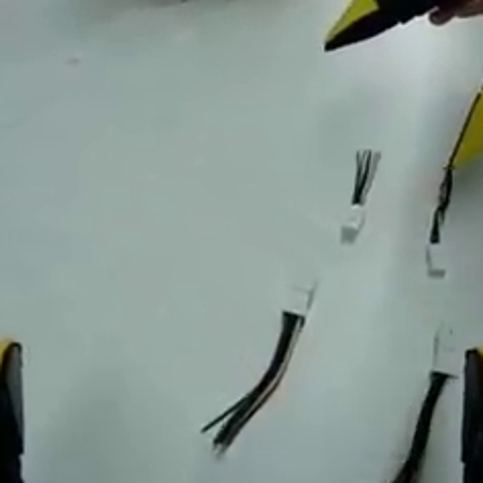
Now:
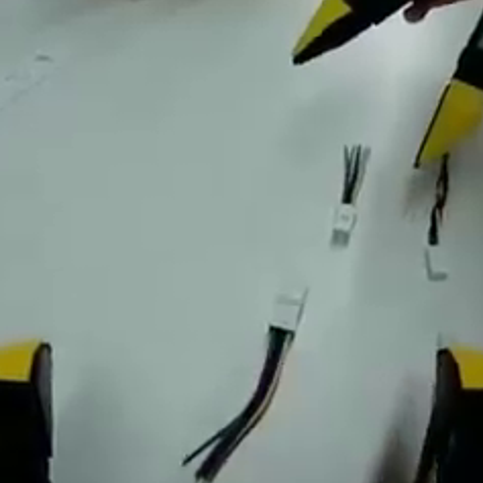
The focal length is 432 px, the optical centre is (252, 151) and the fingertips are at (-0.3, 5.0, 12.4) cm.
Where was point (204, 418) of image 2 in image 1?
[222, 393]
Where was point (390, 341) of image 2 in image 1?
[392, 329]
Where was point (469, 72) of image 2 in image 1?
out of view
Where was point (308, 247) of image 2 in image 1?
[318, 243]
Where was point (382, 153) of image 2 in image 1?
[393, 159]
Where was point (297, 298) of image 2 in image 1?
[307, 288]
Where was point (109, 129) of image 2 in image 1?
[139, 130]
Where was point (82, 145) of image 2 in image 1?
[114, 145]
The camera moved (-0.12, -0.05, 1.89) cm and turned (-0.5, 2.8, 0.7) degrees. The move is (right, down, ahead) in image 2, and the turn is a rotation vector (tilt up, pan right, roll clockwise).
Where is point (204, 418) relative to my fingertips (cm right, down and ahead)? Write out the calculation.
Same point in image 1: (222, 393)
Lens distortion: too large to triangulate
Depth by eye: about 13.4 cm
Right of the camera: about -1.7 cm
Down from the camera: about 9.7 cm
From the fingertips = (right, down, depth) - fingertips = (-1.7, 9.7, 13.4) - (-0.3, 5.0, 12.4) = (-1.4, 4.7, 1.0) cm
Between the fingers? no
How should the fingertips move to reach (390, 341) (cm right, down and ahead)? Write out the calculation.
Same point in image 1: (392, 329)
Lens distortion: large, but it has little effect on this depth
Without the rotation = (392, 329) rotated by (0.5, -2.8, -0.7) degrees = (371, 320)
Shift in y = 320 - 341 = -21 px
Pixels from centre = 320 - 151 = 169 px
Depth = (focal length * move down - pixels from centre * move ahead) / shift = (432 * (-0.05) - 169 * 1.89) / (-21) = (-21.6 - 319.41) / (-21) = -341.01 / (-21) = 16.2 cm
Right of the camera: about 5.8 cm
Down from the camera: about 7.9 cm
From the fingertips = (right, down, depth) - fingertips = (5.8, 7.9, 16.2) - (-0.3, 5.0, 12.4) = (6.1, 2.9, 3.8) cm
Between the fingers? no
